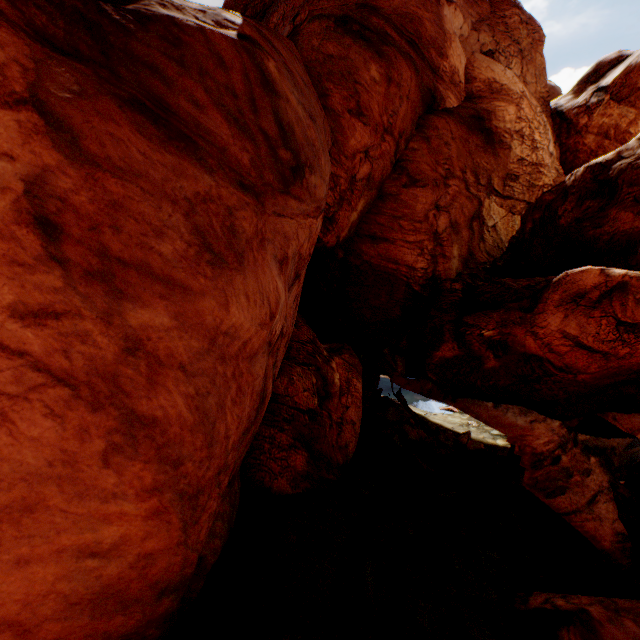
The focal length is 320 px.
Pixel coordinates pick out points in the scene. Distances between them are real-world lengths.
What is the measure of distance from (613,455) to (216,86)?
25.2 meters

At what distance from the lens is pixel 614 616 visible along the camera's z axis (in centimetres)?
928

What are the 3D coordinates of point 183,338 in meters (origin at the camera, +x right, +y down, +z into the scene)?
(-3.00, 0.41, 7.04)

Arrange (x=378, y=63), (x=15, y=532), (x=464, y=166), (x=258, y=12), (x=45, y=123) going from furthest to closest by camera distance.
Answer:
(x=258, y=12)
(x=464, y=166)
(x=378, y=63)
(x=45, y=123)
(x=15, y=532)

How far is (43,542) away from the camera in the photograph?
541 centimetres

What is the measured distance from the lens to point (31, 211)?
5637 millimetres

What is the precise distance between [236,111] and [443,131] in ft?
41.1

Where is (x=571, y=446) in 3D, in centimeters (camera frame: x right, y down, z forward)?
(1167, 587, 1485)

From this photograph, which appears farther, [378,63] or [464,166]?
[464,166]

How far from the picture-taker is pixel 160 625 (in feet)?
23.5

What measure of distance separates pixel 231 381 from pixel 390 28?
1841cm

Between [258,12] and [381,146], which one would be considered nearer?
[381,146]

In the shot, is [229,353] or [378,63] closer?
[229,353]

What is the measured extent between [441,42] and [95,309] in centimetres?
2076

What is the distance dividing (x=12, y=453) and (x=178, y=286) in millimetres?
3860

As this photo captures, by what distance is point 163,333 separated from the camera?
22.2 ft

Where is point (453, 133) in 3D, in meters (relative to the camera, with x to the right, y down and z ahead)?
(7.04, -9.83, 16.88)

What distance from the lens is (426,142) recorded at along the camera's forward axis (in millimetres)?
16547

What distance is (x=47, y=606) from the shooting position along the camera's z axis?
18.1ft

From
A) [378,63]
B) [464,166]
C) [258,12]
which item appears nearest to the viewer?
[378,63]

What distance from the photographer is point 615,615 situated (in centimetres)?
931

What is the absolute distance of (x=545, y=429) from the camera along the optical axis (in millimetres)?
14812

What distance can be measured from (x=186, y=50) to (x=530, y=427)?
61.2ft
